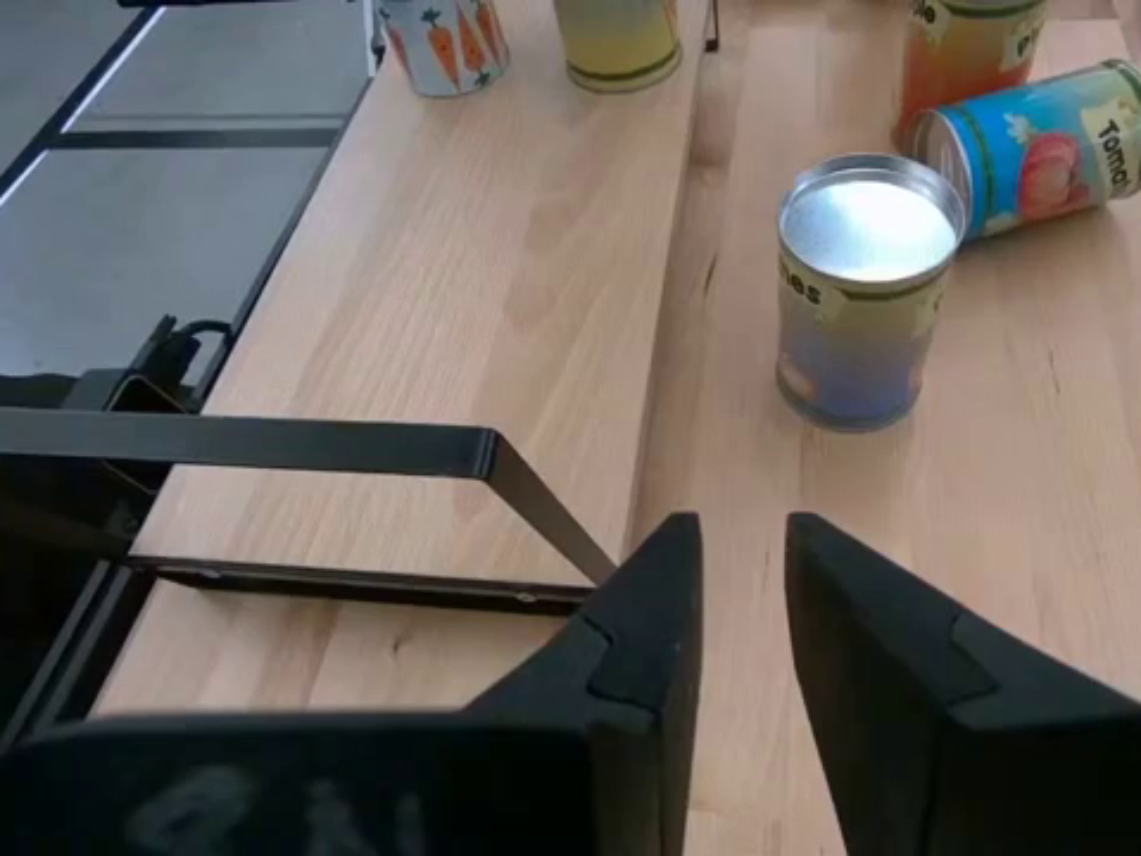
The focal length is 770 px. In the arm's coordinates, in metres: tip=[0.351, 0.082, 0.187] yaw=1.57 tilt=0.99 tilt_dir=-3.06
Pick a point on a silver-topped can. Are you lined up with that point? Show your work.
Silver-topped can: pixel (873, 212)
Spot straight below the gripper: (775, 808)
Gap right in the picture ≈ 0.051 m
Gap up in the picture ≈ 0.184 m
Picture right, in the arm's axes = (cos(yaw), sin(yaw)) = (cos(1.57), sin(1.57)) = (0.001, 1.000)
Picture up, in the arm's axes = (-sin(yaw), cos(yaw)) = (-1.000, 0.001)
Move = gap right * picture right + gap up * picture up = 0.051 * (0.001, 1.000) + 0.184 * (-1.000, 0.001) = (-0.184, 0.051) m
Goal = tip + move = (0.351, 0.082) + (-0.184, 0.051) = (0.167, 0.133) m
Distance to move = sqrt((-0.184)^2 + 0.051^2) = 0.191 m
Lined up (within 0.02 m)? 0.191 >= 0.02, so no
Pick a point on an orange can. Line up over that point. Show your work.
Orange can: pixel (973, 36)
Spot straight below the gripper: (775, 808)
Gap right in the picture ≈ 0.117 m
Gap up in the picture ≈ 0.312 m
Picture right, in the arm's axes = (cos(yaw), sin(yaw)) = (cos(1.57), sin(1.57)) = (0.001, 1.000)
Picture up, in the arm's axes = (-sin(yaw), cos(yaw)) = (-1.000, 0.001)
Move = gap right * picture right + gap up * picture up = 0.117 * (0.001, 1.000) + 0.312 * (-1.000, 0.001) = (-0.312, 0.117) m
Goal = tip + move = (0.351, 0.082) + (-0.312, 0.117) = (0.039, 0.199) m
Distance to move = sqrt((-0.312)^2 + 0.117^2) = 0.333 m
Already lined up (within 0.02 m)? 0.333 >= 0.02, so no
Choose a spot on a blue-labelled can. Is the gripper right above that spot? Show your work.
Blue-labelled can: pixel (1042, 150)
Spot straight below the gripper: (775, 808)
Gap right in the picture ≈ 0.141 m
Gap up in the picture ≈ 0.259 m
Picture right, in the arm's axes = (cos(yaw), sin(yaw)) = (cos(1.57), sin(1.57)) = (0.001, 1.000)
Picture up, in the arm's axes = (-sin(yaw), cos(yaw)) = (-1.000, 0.001)
Move = gap right * picture right + gap up * picture up = 0.141 * (0.001, 1.000) + 0.259 * (-1.000, 0.001) = (-0.259, 0.141) m
Goal = tip + move = (0.351, 0.082) + (-0.259, 0.141) = (0.092, 0.223) m
Distance to move = sqrt((-0.259)^2 + 0.141^2) = 0.295 m
Lined up (within 0.02 m)? 0.295 >= 0.02, so no
